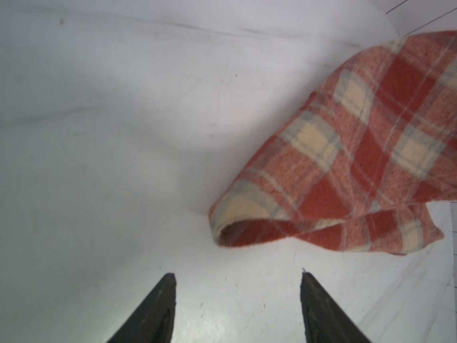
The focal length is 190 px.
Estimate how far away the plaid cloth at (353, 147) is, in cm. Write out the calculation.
Actual size ≈ 19.1 cm
Opposite edges: (353, 56), (353, 250)
Apparent size = 250 − 56 = 194 px
Distance = focal length × actual size / apparent size = 190 × 19.1 / 194 = 18.7 cm
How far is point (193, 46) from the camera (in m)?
0.14
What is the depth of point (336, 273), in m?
0.21
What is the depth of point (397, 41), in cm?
20.6
